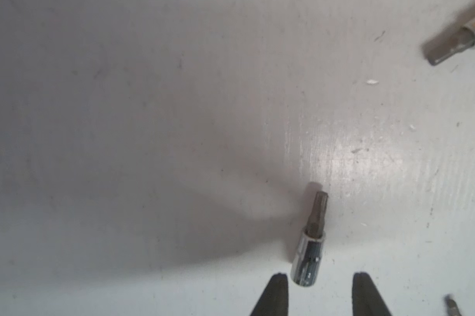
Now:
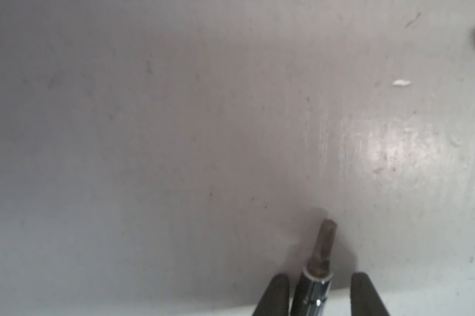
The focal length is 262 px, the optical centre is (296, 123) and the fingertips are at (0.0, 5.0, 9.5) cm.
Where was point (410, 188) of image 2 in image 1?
[380, 165]
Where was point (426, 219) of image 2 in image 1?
[393, 191]
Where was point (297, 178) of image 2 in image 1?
[293, 156]
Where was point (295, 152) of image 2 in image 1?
[292, 135]
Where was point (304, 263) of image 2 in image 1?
[302, 228]
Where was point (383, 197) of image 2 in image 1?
[359, 172]
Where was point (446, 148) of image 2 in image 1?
[405, 132]
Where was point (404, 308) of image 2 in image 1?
[377, 270]
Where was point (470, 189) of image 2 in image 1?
[424, 166]
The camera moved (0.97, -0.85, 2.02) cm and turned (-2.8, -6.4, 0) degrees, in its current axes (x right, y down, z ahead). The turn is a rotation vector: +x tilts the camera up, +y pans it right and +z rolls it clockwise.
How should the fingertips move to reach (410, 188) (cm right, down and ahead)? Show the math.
Same point in image 1: (380, 165)
Lens distortion: small
Corrected for the turn = (380, 165) rotated by (2.8, 6.4, 0) degrees = (413, 153)
Disparity in y = 153 - 188 = -35 px
Pixels from centre = 153 - 123 = 30 px
Depth = (focal length * move down - pixels from centre * move ahead) / disparity = (262 * (-0.85) - 30 * 2.02) / (-35) = (-222.7 - 60.6) / (-35) = -283.3 / (-35) = 8.1 cm
Right of the camera = (x - centre x) * depth / focal length = (410 - 296) * 8.1 / 262 = 3.5 cm
Down from the camera = (y - centre y) * depth / focal length = (188 - 123) * 8.1 / 262 = 2.0 cm
Offset = (right, down, depth) - fingertips = (3.5, 2.0, 8.1) - (0.0, 5.0, 9.5) = (3.5, -3.0, -1.4) cm
Between the fingers? no
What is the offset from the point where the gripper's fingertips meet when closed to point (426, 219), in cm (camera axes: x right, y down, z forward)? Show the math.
Same point in image 1: (393, 191)
Lens distortion: small
Corrected for the turn = (393, 191) rotated by (2.8, 6.4, 0) degrees = (426, 180)
Disparity in y = 180 - 219 = -39 px
Pixels from centre = 180 - 123 = 57 px
Depth = (focal length * move down - pixels from centre * move ahead) / disparity = (262 * (-0.85) - 57 * 2.02) / (-39) = (-222.7 - 115.14) / (-39) = -337.84 / (-39) = 8.7 cm
Right of the camera: about 4.3 cm
Down from the camera: about 3.0 cm
Offset = (right, down, depth) - fingertips = (4.3, 3.0, 8.7) - (0.0, 5.0, 9.5) = (4.3, -2.0, -0.8) cm
Between the fingers? no
